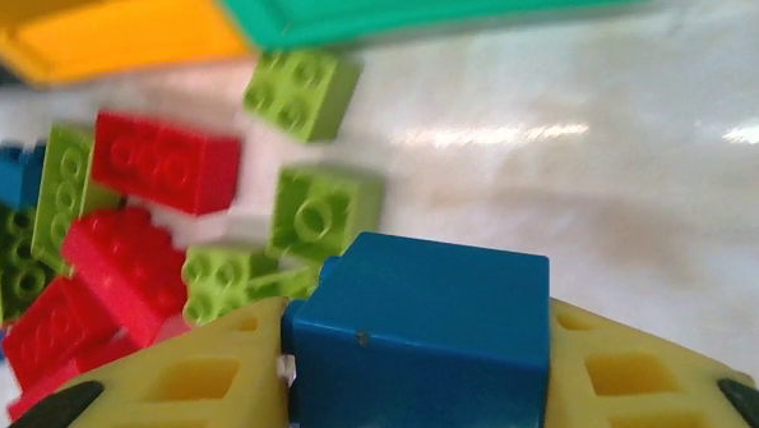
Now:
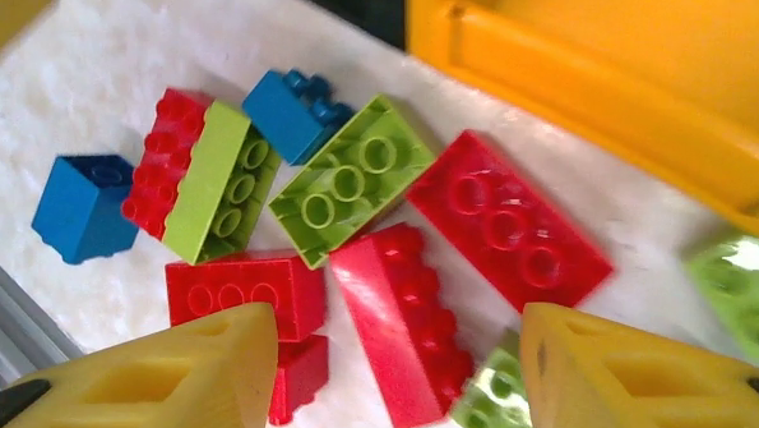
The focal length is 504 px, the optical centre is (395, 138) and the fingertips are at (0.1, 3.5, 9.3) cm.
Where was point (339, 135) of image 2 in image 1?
[46, 167]
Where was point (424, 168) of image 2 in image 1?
[92, 153]
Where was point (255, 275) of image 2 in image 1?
[47, 307]
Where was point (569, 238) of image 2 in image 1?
[182, 140]
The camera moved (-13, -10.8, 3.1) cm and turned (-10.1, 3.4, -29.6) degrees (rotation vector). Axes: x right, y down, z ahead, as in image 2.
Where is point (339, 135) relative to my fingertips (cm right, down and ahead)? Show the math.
Match in image 1: (46, 167)
Lens distortion: small
Without the rotation = (46, 167) rotated by (10.1, -3.4, 29.6) degrees = (44, -119)
Parallax in x = 44 − 339 = -295 px
Pixels from centre = 44 − 395 = -351 px
Depth = (focal length × move right − pixels from centre × move ahead) / parallax = (504 × (-13) − (-351) × 3.1) / (-295) = (-6552 − (-1088.1)) / (-295) = -5463.9 / (-295) = 18.5 cm
Right of the camera = (x − centre x) × depth / focal length = (339 − 395) × 18.5 / 504 = -2.1 cm
Down from the camera = (y − centre y) × depth / focal length = (135 − 138) × 18.5 / 504 = -0.1 cm
From the fingertips = (right, down, depth) − fingertips = (-2.1, -0.1, 18.5) − (0.1, 3.5, 9.3) = (-2.2, -3.6, 9.2) cm
If I closed now, would that point be between the fingertips? no
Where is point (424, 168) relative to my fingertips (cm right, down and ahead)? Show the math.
Match in image 1: (92, 153)
Lens distortion: small
Without the rotation = (92, 153) rotated by (10.1, -3.4, 29.6) degrees = (97, -106)
Parallax in x = 97 − 424 = -327 px
Pixels from centre = 97 − 395 = -298 px
Depth = (focal length × move right − pixels from centre × move ahead) / parallax = (504 × (-13) − (-298) × 3.1) / (-327) = (-6552 − (-923.8)) / (-327) = -5628.2 / (-327) = 17.2 cm
Right of the camera = (x − centre x) × depth / focal length = (424 − 395) × 17.2 / 504 = 1.0 cm
Down from the camera = (y − centre y) × depth / focal length = (168 − 138) × 17.2 / 504 = 1.0 cm
From the fingertips = (right, down, depth) − fingertips = (1.0, 1.0, 17.2) − (0.1, 3.5, 9.3) = (0.9, -2.5, 7.9) cm
If I closed now, would that point be between the fingertips? no
